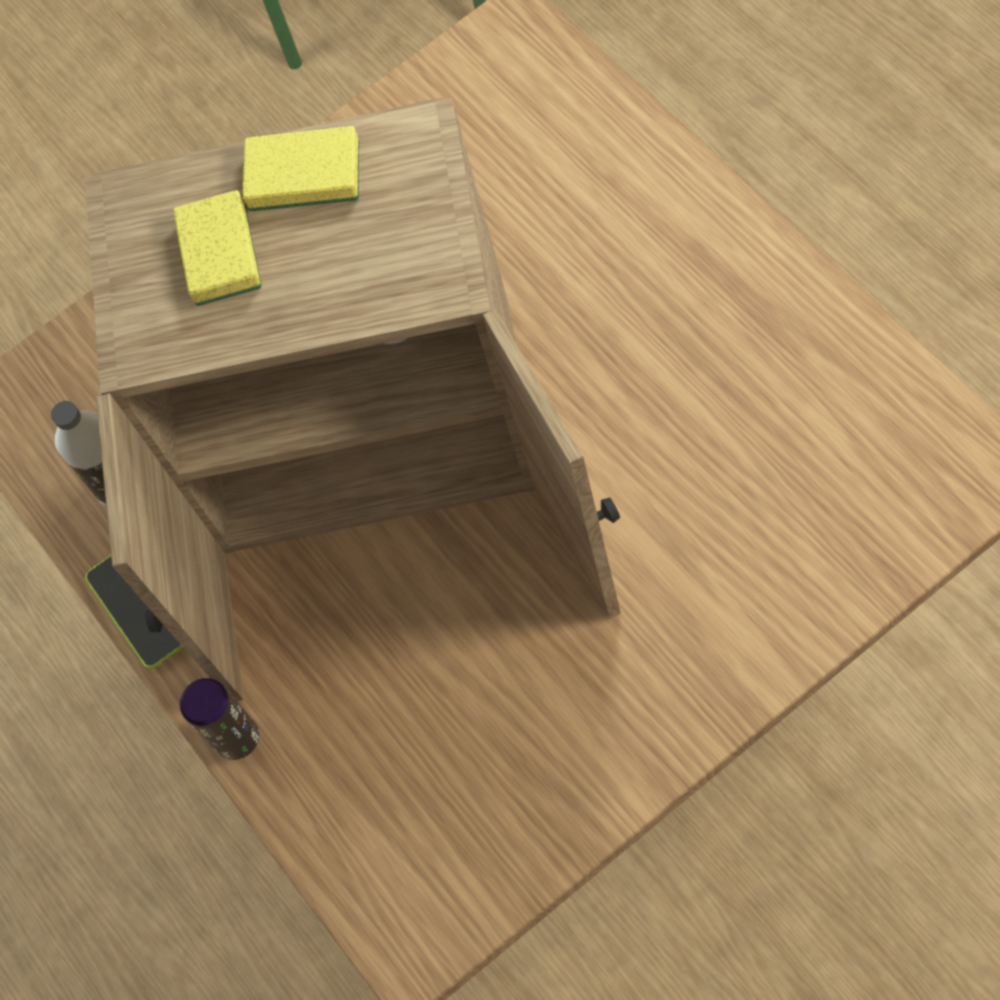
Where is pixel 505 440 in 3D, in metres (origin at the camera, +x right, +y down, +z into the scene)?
(0.006, -0.069, 2.179)

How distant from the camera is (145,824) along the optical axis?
10.029ft

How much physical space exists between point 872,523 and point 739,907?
0.978m

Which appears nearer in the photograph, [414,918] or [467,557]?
[414,918]

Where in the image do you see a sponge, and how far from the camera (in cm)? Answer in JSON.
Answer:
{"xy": [217, 248], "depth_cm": 183.8}

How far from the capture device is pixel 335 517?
2169 millimetres

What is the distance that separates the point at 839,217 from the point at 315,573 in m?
1.540

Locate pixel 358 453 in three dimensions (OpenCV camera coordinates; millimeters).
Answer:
(-165, -54, 2199)

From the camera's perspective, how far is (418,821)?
2.026m

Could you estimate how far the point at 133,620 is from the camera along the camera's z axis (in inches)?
85.15

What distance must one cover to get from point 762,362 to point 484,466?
1.135 feet

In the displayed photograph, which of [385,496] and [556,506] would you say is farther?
[385,496]

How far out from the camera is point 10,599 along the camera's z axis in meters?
3.259

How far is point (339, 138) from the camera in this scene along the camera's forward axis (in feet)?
6.137

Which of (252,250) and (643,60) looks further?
(643,60)

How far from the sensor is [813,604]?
2.062 m

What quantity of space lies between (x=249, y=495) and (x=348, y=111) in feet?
1.813

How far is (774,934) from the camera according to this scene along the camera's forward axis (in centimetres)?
284.3
